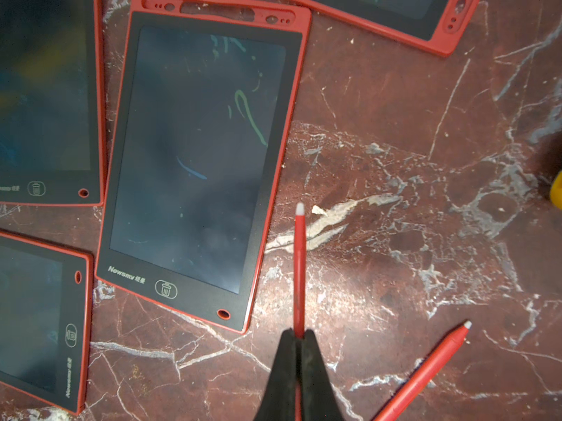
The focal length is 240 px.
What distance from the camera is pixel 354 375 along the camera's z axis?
16.9 centimetres

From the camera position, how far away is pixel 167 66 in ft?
0.62

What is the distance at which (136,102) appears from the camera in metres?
0.20

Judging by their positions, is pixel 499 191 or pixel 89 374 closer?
pixel 499 191

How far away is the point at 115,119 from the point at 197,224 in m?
0.11

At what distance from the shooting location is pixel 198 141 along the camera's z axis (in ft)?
0.61

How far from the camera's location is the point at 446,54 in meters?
0.14

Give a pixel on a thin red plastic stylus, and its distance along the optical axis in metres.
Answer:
(299,269), 0.085 metres

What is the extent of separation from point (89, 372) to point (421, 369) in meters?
0.29

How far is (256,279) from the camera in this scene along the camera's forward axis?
7.12 inches

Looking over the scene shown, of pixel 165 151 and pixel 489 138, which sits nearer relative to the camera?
pixel 489 138

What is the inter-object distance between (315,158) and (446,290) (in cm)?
11.9

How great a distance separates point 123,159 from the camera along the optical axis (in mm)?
204

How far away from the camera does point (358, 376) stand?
16.8cm

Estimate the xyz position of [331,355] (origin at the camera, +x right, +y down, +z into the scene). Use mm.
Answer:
(37, 99, 172)

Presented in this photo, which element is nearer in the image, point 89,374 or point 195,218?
point 195,218

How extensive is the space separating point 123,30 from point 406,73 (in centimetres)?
22.3

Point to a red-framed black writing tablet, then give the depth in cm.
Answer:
(198, 160), 18.6 cm

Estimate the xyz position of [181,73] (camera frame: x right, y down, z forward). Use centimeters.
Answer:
(-7.6, -9.8, 18.6)
